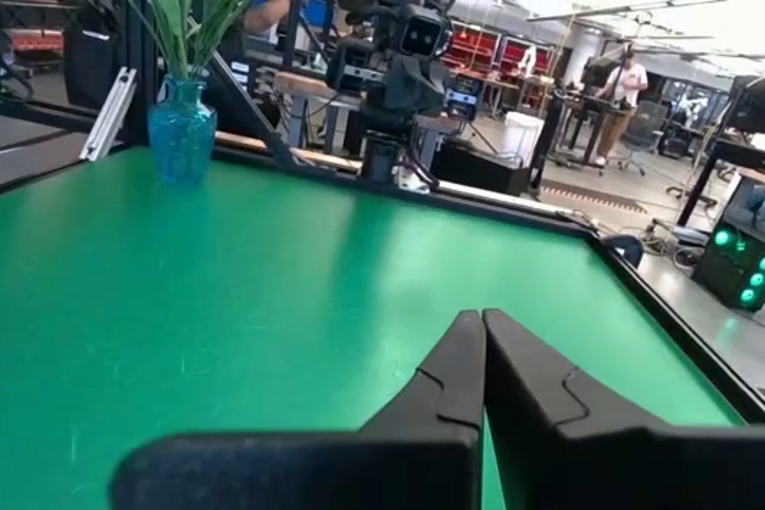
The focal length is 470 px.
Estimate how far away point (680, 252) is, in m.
3.621
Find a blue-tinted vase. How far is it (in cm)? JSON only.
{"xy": [180, 119], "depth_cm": 55.7}
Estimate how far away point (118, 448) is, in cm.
24.2
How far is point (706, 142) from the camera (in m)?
3.541
